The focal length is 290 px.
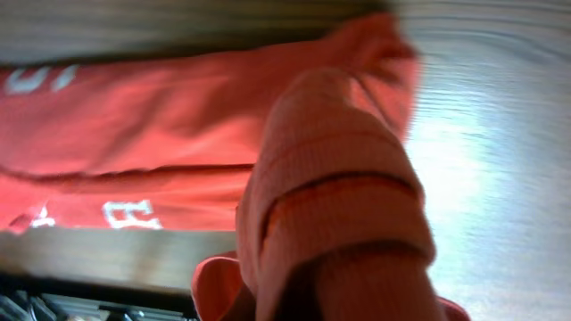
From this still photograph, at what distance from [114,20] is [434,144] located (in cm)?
21.1

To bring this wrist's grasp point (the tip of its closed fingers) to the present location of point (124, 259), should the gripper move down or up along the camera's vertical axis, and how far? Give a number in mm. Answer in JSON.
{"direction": "down", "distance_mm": 84}

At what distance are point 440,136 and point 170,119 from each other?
0.172m

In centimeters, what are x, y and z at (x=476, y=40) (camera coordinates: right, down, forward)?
(10.0, -6.1, 14.8)

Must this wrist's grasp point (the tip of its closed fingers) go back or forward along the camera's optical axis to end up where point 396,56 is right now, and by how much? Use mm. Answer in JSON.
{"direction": "forward", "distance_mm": 57}

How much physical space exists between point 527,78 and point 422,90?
53 mm

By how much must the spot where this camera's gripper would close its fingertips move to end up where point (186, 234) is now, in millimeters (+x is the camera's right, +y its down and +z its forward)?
(-98, 42, 197)

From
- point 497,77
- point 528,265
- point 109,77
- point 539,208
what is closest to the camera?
point 497,77

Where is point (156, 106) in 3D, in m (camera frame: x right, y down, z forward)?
(-0.079, -0.033, 0.181)

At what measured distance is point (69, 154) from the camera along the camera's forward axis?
20.3cm

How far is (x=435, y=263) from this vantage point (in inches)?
10.47

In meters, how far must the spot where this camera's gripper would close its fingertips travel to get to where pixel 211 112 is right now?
0.113

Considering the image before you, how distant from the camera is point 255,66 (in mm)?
167

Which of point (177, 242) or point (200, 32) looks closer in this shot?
point (200, 32)

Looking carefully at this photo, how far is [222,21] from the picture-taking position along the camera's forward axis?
0.160 meters

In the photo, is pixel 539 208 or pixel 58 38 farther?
pixel 539 208

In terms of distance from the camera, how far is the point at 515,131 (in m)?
0.175

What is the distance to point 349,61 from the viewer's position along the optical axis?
0.503 ft

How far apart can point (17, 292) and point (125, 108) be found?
16.57 inches

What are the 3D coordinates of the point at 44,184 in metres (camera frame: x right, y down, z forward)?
(-0.183, 0.019, 0.220)

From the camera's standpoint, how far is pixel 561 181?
19.3 centimetres

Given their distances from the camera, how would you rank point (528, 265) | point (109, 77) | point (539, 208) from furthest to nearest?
point (528, 265), point (539, 208), point (109, 77)

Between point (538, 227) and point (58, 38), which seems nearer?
point (58, 38)

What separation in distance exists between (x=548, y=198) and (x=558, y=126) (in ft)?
0.207

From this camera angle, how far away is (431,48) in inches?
6.04

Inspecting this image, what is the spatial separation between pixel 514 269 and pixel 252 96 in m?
0.276

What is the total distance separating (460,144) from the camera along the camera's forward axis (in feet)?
0.611
